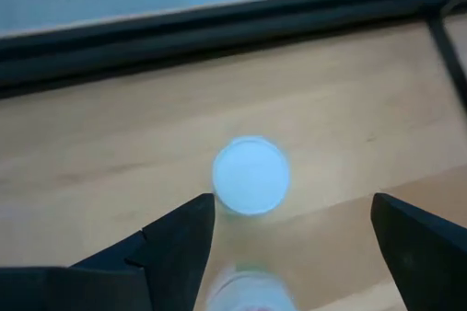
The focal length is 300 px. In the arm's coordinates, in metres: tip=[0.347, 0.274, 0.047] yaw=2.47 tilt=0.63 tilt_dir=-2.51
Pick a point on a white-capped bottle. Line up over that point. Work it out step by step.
White-capped bottle: pixel (251, 175)
Where the gripper would land: (266, 218)
Error right in the image ≈ -0.017 m
Error up in the image ≈ 0.010 m
Image right, in the arm's axes = (cos(yaw), sin(yaw)) = (cos(2.47), sin(2.47)) = (-0.783, 0.622)
Image up, in the arm's axes = (-sin(yaw), cos(yaw)) = (-0.622, -0.783)
Move = error right × image right + error up × image up = -0.017 × (-0.783, 0.622) + 0.010 × (-0.622, -0.783) = (0.007, -0.018) m
Goal = tip + move = (0.347, 0.274) + (0.007, -0.018) = (0.354, 0.256) m
Distance to move = √(0.007² + (-0.018)²) = 0.019 m
Lined up before moving (within 0.02 m)? 0.019 < 0.02, so yes
